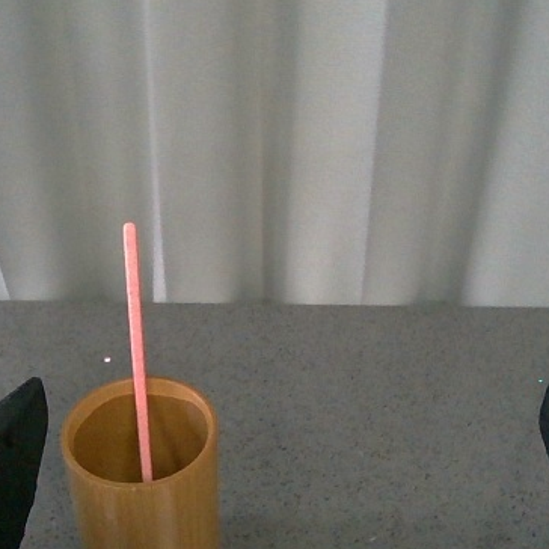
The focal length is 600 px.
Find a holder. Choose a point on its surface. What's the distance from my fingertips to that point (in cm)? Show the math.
Where the fingertips would meet: pixel (280, 395), depth ≈ 10.0 cm
Holder: pixel (139, 516), depth ≈ 28.6 cm
Ahead = object depth - fingertip depth = 28.6 - 10.0 = 18.6 cm
Right of the fingertips ≈ -5.3 cm
Down from the fingertips ≈ 10.0 cm
Distance = √(ahead² + right² + down²) = √(18.6² + (-5.3)² + 10.0²) = 21.8 cm
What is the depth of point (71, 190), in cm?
61.3
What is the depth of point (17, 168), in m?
0.572
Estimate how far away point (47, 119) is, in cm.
56.4
